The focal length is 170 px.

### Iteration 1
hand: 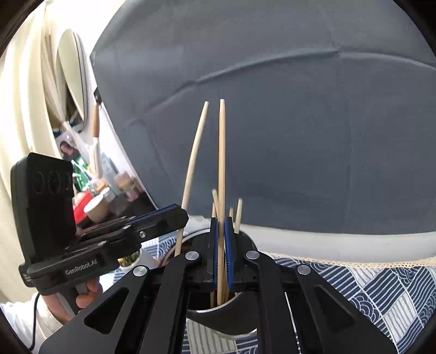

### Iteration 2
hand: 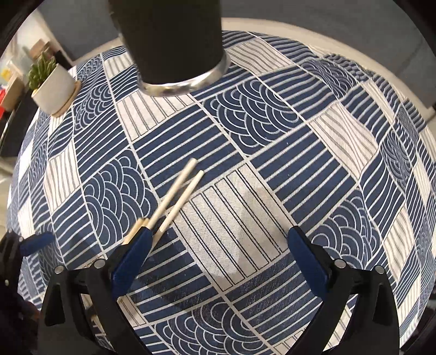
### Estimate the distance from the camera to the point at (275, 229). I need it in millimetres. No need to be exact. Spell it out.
one hundred thirteen millimetres

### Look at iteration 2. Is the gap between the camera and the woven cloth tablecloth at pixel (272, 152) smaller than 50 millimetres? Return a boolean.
false

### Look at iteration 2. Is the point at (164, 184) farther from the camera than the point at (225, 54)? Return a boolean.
false

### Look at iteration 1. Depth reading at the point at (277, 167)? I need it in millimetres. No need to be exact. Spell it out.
two hundred forty-seven millimetres

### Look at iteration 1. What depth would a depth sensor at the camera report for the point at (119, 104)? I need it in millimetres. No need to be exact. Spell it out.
three hundred fifty-seven millimetres

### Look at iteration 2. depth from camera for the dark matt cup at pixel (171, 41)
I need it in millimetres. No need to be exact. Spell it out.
ninety-nine millimetres

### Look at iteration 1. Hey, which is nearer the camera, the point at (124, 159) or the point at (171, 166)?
the point at (171, 166)

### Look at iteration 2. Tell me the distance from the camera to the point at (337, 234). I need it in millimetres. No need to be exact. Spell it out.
one hundred seven millimetres

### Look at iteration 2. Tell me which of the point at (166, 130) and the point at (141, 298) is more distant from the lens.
the point at (166, 130)

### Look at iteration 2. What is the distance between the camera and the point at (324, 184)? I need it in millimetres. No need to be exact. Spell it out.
one hundred nineteen millimetres

